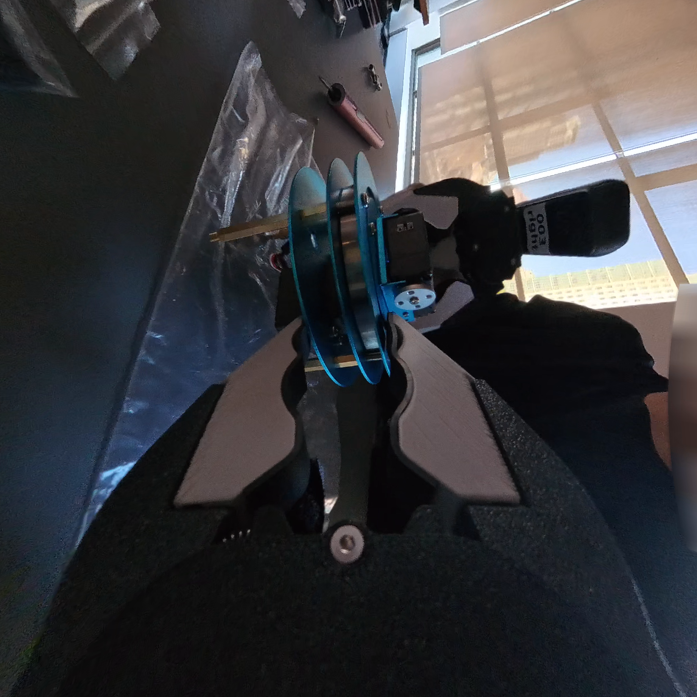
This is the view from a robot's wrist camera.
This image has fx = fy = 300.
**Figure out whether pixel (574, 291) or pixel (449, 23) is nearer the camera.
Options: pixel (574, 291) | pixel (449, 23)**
pixel (574, 291)

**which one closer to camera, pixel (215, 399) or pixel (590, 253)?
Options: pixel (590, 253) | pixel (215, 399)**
pixel (215, 399)

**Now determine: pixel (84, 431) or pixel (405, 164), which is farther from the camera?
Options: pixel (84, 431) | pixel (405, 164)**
pixel (405, 164)

